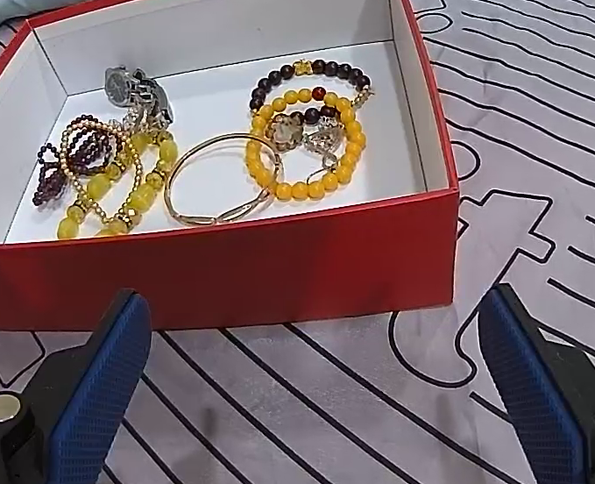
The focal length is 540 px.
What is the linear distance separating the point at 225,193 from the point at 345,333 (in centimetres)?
9.5

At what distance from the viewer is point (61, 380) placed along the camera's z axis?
86 millimetres

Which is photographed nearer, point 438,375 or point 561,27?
point 438,375

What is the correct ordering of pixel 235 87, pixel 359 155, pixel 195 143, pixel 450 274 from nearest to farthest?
pixel 450 274, pixel 359 155, pixel 195 143, pixel 235 87

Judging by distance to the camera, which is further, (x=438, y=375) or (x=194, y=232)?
(x=438, y=375)

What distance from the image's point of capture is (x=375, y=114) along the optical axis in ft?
0.89

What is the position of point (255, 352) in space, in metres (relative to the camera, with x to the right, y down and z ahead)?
(-0.016, 0.044, 0.210)

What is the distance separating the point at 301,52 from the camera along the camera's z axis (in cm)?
31.5

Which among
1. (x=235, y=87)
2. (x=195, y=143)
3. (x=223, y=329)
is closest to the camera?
(x=223, y=329)

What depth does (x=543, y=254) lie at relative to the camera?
0.680 feet

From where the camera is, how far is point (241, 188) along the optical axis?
0.856 ft

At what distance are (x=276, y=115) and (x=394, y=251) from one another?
0.13m

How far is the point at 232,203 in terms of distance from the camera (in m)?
0.26

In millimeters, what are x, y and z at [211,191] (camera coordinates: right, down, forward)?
(-42, -24, 263)

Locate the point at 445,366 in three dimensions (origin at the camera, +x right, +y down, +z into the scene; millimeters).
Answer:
(54, 47, 192)

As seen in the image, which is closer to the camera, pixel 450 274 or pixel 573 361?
pixel 573 361

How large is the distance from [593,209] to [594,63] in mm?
107

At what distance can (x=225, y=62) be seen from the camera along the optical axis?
1.057 feet

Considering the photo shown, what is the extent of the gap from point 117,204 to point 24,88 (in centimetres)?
10.7

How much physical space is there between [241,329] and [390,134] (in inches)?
4.73

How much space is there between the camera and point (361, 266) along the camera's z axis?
0.592 ft

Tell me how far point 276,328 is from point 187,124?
5.48 inches

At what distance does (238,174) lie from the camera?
0.27m
